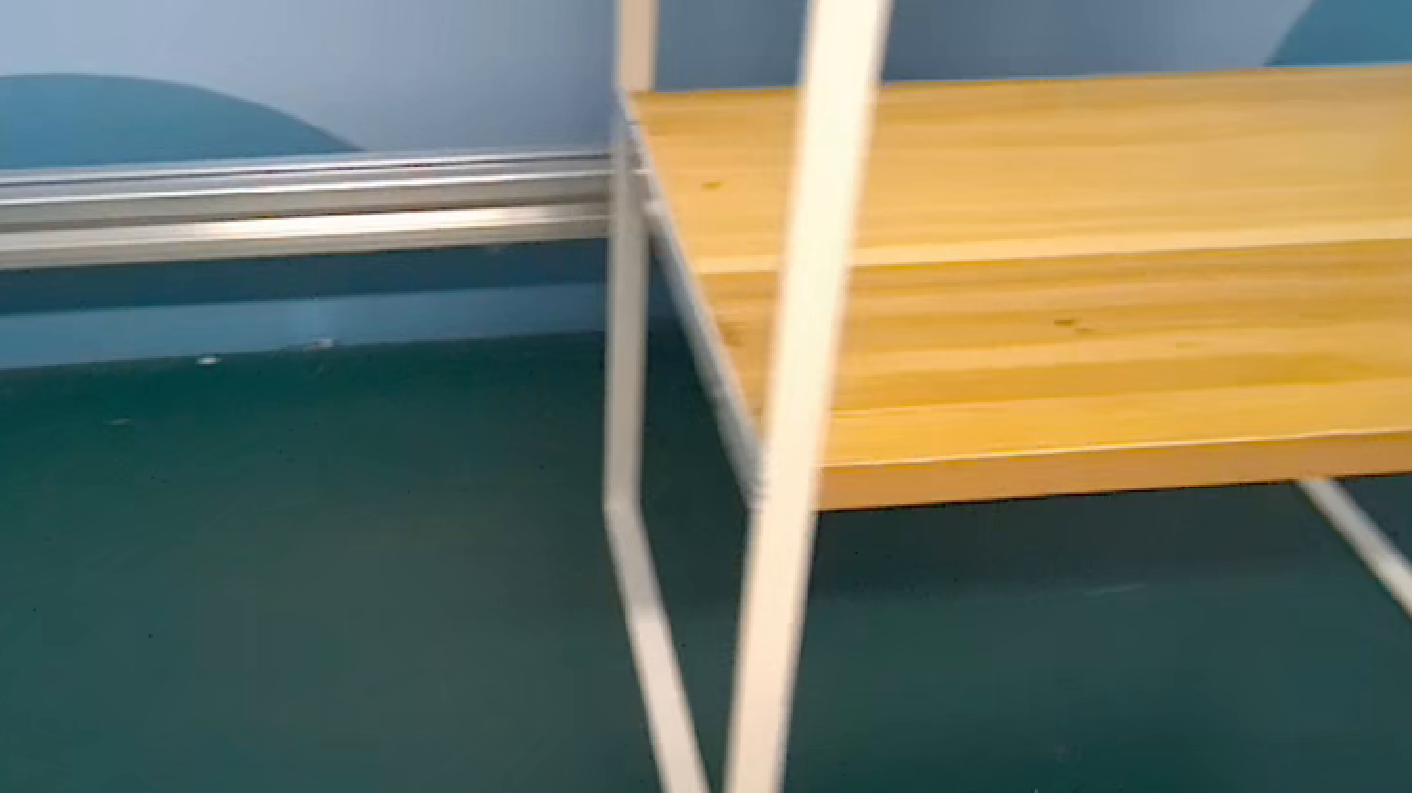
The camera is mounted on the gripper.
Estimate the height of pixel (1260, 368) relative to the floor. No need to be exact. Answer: 159 mm
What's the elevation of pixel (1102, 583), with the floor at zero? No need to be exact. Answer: 0 mm
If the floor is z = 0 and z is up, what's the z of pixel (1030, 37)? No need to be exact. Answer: 95 mm
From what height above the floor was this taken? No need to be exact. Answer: 318 mm
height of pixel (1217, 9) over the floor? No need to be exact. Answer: 103 mm
